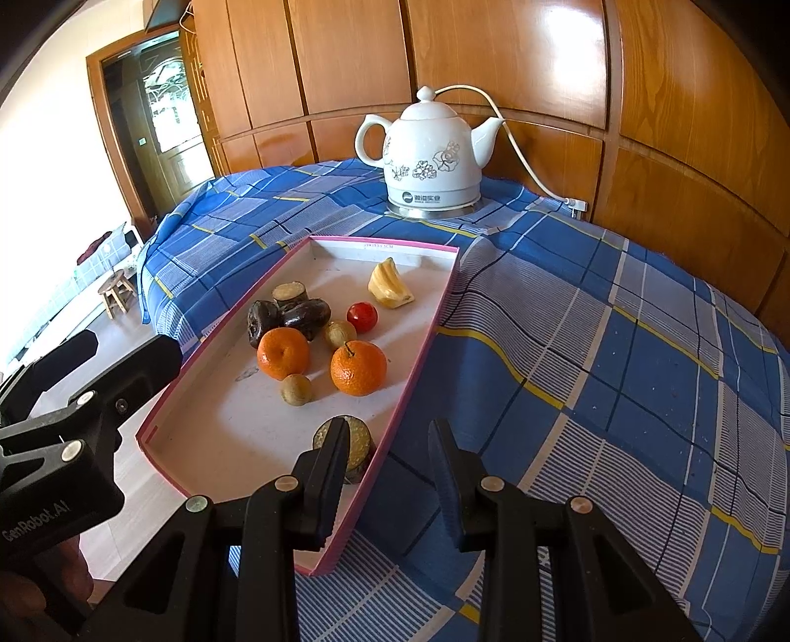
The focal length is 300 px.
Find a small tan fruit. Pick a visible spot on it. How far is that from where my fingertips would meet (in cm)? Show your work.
Where the fingertips would meet: pixel (391, 428), depth ≈ 12.9 cm
Small tan fruit: pixel (297, 388), depth ≈ 20.7 cm
Forward = object depth - fingertip depth = 20.7 - 12.9 = 7.8 cm
Right of the fingertips ≈ -6.6 cm
Down from the fingertips ≈ -0.5 cm
Straight-line distance = sqrt(forward^2 + right^2 + down^2) = sqrt(7.8^2 + (-6.6)^2 + (-0.5)^2) = 10.2 cm
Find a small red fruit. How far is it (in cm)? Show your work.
Pixel: (360, 315)
Edge pixels: (353, 304), (372, 327)
Apparent size = sqrt((372 - 353)^2 + (327 - 304)^2) = 30 px
Real size ≈ 2.6 cm
Distance = focal length * real size / apparent size = 300 * 2.6 / 30 = 26.0 cm
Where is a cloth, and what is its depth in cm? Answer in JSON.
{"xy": [591, 369], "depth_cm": 21.8}
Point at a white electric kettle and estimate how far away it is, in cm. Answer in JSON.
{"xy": [434, 157], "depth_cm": 34.7}
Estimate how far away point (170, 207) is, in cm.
303.0
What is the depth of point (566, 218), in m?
0.394
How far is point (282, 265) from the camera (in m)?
0.322
